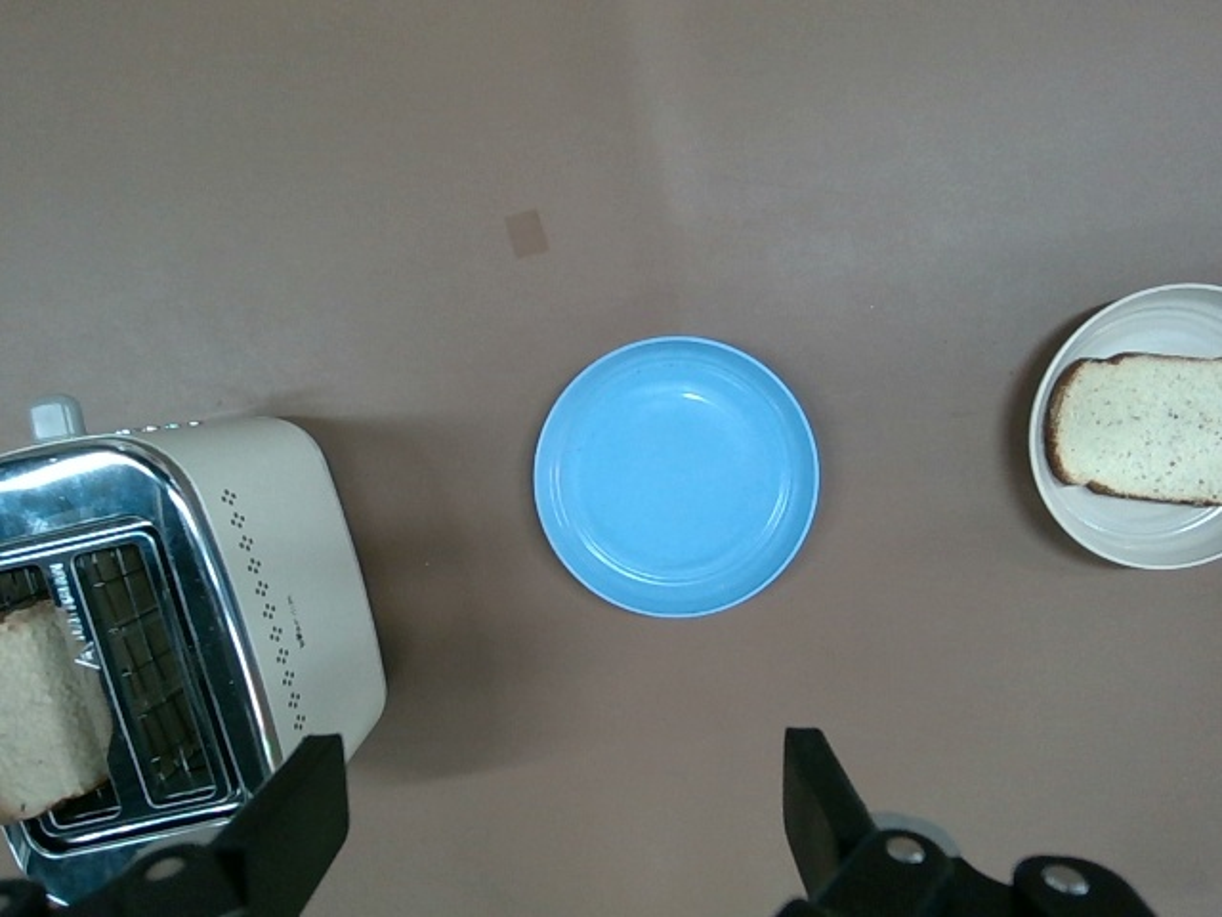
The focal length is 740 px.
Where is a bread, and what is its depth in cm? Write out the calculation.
Position in the image: (1135, 419)
Opposite edges: (1133, 354), (1133, 497)
Apparent span = 497 − 354 = 143 px
True span ≈ 10.0 cm
Depth = focal length × true span ÷ apparent span = 740 × 10.0 ÷ 143 = 51.7 cm
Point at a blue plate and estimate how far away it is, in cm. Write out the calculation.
Position in the image: (676, 459)
Opposite edges: (535, 476), (818, 476)
Apparent span = 818 − 535 = 283 px
True span ≈ 19.8 cm
Depth = focal length × true span ÷ apparent span = 740 × 19.8 ÷ 283 = 51.8 cm
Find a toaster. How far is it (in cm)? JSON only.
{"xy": [188, 545], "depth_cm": 36.7}
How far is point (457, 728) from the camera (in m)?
0.569
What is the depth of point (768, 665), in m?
0.558
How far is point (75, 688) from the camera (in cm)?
37.8
